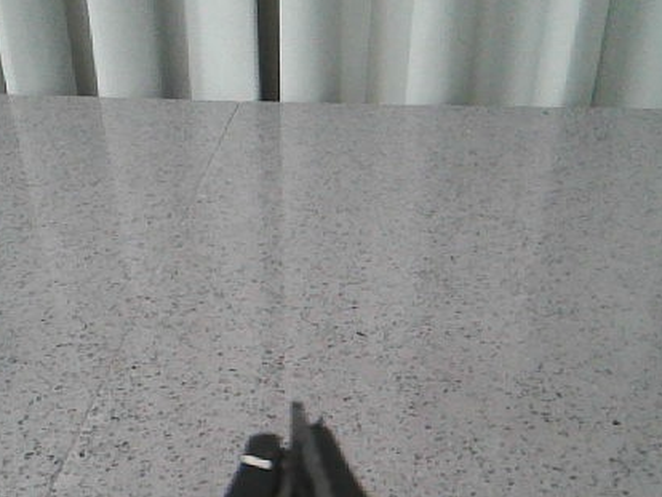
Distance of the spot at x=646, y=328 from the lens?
419 mm

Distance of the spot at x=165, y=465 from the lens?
322 mm

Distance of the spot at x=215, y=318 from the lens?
418 mm

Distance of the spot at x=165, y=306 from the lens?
427 mm

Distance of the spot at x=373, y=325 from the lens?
415 mm

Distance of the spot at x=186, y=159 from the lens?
605 mm

